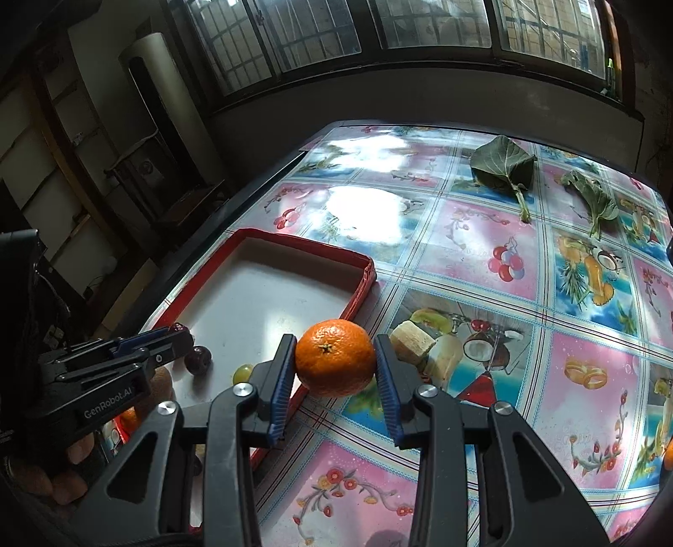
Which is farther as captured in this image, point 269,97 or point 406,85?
point 269,97

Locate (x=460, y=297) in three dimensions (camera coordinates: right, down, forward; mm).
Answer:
(113, 18, 209)

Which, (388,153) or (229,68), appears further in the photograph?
(229,68)

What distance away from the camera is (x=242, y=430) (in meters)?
0.061

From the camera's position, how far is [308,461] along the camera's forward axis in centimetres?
15.5

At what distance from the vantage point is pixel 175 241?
1299 millimetres

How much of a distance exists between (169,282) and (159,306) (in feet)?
0.140

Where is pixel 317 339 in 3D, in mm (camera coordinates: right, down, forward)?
(-6, 25, 104)

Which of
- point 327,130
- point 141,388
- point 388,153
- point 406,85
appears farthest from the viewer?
point 406,85

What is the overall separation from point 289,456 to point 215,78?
2.275 metres

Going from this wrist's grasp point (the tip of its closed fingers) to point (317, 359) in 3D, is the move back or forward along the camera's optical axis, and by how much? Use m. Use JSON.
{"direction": "back", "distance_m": 0.031}

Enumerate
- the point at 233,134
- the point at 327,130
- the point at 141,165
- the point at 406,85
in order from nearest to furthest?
the point at 327,130, the point at 406,85, the point at 141,165, the point at 233,134

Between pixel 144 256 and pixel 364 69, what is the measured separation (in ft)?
5.743

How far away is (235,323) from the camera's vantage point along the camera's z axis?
25.6 cm

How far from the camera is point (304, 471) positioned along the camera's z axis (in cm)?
15.1

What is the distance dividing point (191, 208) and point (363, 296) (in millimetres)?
1346

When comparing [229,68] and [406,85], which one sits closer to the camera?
[406,85]

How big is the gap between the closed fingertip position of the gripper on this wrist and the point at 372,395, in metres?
0.078

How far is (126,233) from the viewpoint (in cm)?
144.1

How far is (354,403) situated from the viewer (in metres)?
0.178

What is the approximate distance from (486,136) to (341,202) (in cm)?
31.3

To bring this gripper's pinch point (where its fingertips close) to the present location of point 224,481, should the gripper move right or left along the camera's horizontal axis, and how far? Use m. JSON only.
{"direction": "left", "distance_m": 0.025}

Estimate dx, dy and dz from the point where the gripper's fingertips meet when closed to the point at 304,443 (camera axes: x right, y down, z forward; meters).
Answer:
(-0.023, 0.089, 0.037)

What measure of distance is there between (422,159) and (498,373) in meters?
0.345

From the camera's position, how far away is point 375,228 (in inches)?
11.75

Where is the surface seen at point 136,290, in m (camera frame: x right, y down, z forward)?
(-1.290, 0.085, 1.333)

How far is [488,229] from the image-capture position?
0.249 m
